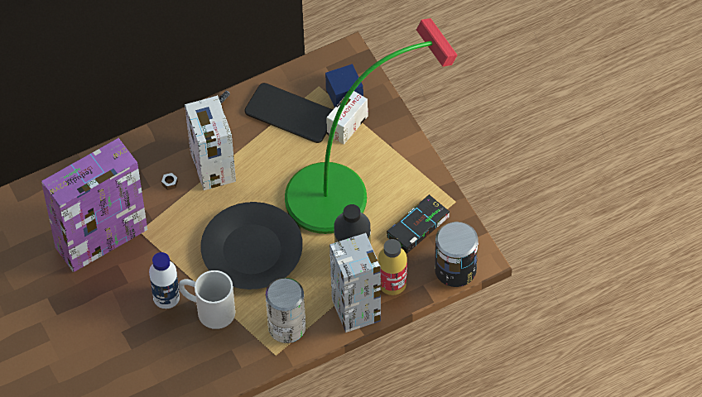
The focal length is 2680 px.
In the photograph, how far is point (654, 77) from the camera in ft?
19.79

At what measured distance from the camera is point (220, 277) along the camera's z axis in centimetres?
466.3

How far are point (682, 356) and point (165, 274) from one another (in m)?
1.46

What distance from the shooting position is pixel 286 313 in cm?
458.4

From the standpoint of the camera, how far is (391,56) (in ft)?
14.96

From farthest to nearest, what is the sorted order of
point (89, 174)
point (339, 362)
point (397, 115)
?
point (339, 362) > point (397, 115) > point (89, 174)

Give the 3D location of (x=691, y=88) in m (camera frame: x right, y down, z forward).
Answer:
(0.765, -0.248, 6.015)

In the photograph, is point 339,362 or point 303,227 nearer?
point 303,227

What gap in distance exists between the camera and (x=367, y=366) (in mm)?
5651

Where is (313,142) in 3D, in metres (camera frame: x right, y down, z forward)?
(-0.069, -0.102, 4.897)

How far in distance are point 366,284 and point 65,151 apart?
1.03 metres

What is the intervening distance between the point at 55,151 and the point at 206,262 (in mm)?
722

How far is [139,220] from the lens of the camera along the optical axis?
4.76 m

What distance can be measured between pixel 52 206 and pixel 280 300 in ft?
1.40

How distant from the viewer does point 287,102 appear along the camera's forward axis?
493.5cm

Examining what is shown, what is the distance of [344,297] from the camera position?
4580 millimetres

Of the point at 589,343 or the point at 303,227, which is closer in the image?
the point at 303,227

